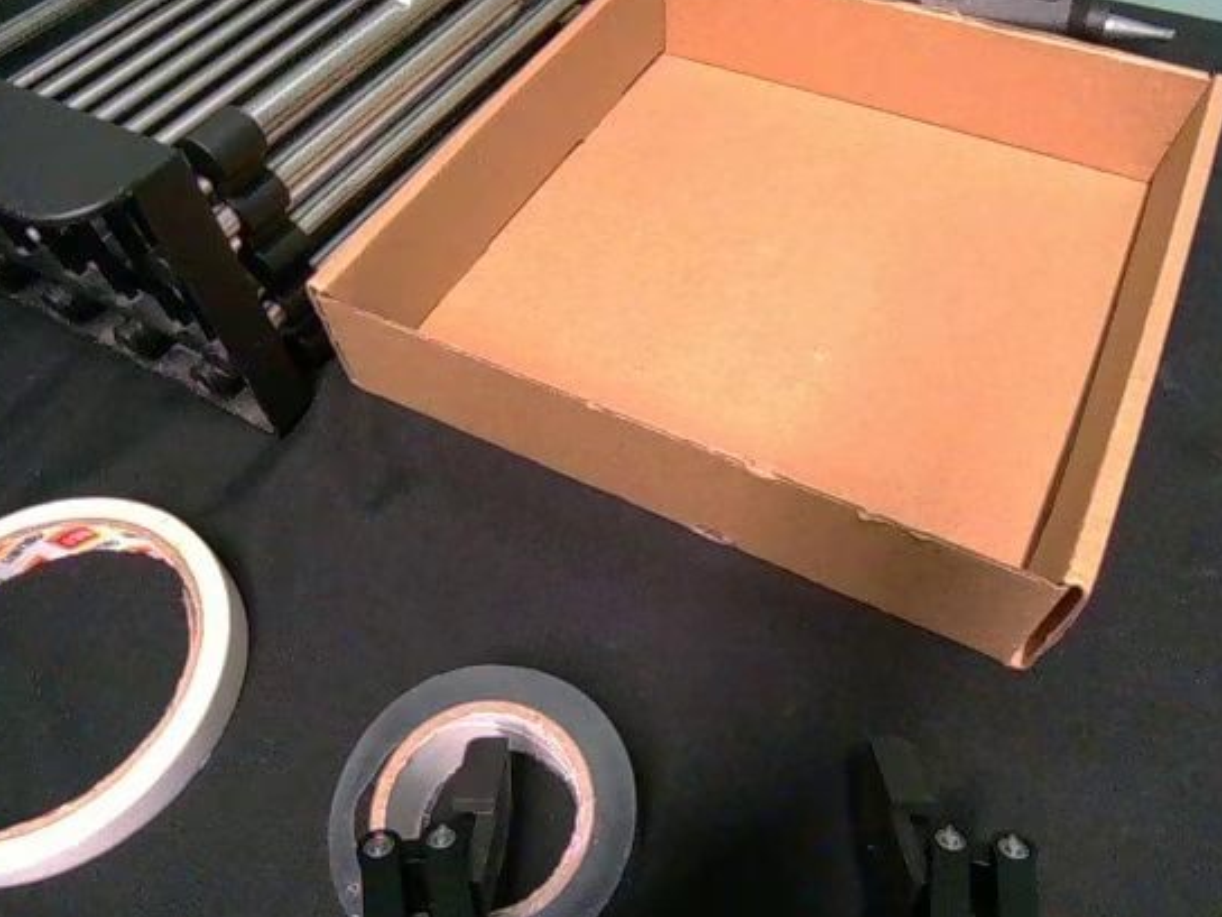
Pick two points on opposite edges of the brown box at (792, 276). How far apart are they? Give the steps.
Actual span ≈ 20.0 cm
Edge pixels: (423, 167), (1152, 382)
Apparent span = √((1152 − 423)² + (382 − 167)²) = 760 px
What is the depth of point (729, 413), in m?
0.248
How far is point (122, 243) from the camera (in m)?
0.218
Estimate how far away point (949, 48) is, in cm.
29.8
